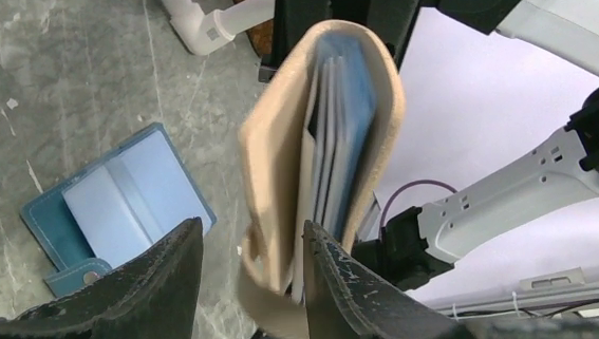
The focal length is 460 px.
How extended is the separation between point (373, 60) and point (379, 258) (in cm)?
47.3

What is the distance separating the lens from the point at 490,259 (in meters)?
0.86

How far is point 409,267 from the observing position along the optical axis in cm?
56.1

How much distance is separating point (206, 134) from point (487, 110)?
0.54 m

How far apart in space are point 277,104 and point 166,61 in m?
0.33

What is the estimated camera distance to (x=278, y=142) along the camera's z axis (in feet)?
0.46

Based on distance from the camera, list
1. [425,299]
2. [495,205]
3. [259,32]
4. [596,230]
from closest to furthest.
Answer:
[495,205] → [259,32] → [596,230] → [425,299]

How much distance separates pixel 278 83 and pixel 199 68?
36.0 centimetres

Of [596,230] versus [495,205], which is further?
[596,230]

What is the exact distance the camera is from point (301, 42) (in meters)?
0.17

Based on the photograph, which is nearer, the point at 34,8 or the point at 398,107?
the point at 398,107

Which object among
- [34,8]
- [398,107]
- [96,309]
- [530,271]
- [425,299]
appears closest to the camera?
[96,309]

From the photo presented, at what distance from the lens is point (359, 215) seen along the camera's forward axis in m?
0.16

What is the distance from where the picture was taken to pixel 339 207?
15.0 centimetres

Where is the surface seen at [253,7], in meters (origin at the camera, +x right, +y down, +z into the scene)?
(-0.045, -0.156, 0.439)

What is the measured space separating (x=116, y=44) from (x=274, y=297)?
300mm

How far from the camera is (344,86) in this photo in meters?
0.15

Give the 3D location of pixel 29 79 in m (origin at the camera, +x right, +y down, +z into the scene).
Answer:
(-0.180, -0.060, 0.291)

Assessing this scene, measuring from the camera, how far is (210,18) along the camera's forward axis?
17.50 inches

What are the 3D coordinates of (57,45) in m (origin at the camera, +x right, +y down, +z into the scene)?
(-0.176, -0.090, 0.320)

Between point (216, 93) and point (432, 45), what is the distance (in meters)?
0.45

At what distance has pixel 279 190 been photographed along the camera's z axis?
0.14 metres

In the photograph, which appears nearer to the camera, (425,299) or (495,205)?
(495,205)
